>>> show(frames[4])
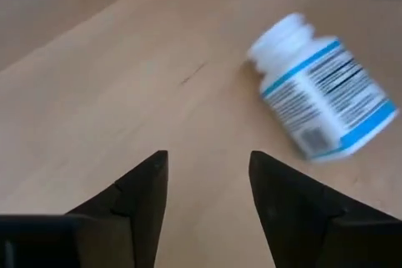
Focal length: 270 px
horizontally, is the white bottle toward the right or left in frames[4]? Right
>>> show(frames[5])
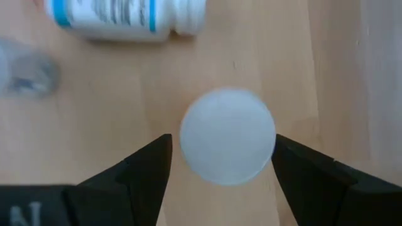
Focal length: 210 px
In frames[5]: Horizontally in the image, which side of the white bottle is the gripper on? Right
